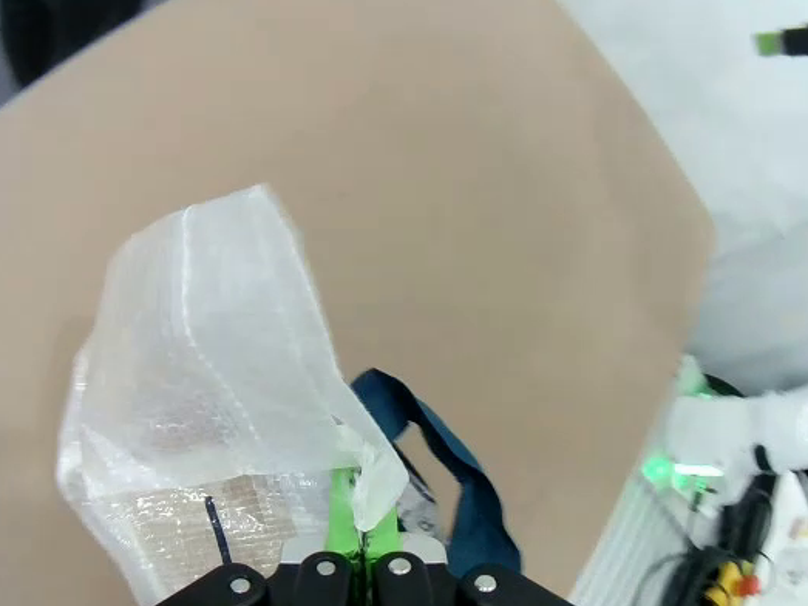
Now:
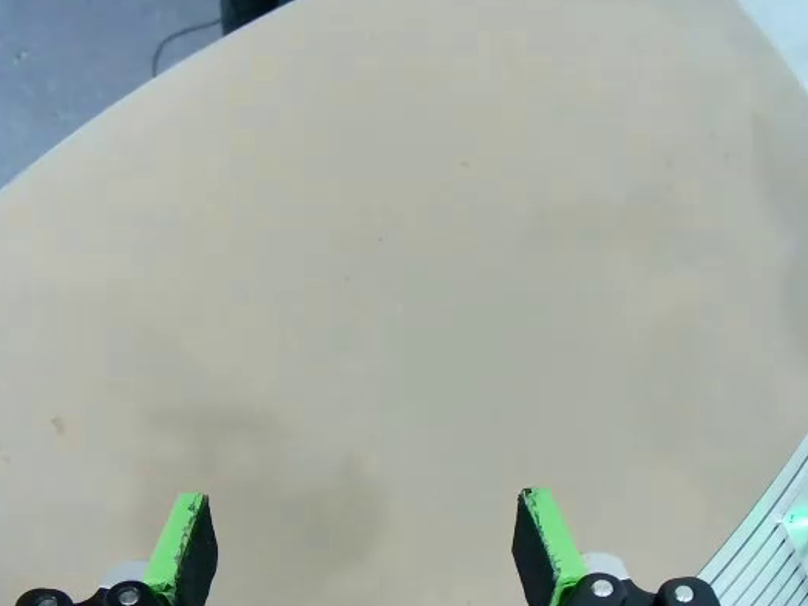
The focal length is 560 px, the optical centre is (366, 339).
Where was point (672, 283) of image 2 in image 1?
[540, 288]
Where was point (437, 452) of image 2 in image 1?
hidden
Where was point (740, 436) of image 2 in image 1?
[614, 413]
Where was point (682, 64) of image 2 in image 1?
[524, 76]
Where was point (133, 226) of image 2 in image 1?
[7, 299]
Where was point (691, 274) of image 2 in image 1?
[554, 277]
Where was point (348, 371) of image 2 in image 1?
hidden
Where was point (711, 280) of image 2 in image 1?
[571, 280]
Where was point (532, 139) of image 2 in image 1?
[404, 164]
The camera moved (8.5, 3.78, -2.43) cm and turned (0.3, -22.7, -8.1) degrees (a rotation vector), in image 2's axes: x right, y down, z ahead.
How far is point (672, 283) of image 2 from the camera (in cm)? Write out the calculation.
Same point in image 1: (540, 288)
Lens distortion: too large to triangulate
Depth ≈ 41.1 cm
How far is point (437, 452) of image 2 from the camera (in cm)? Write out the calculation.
Same point in image 1: hidden, so can't triangulate
Depth ≈ 37.5 cm
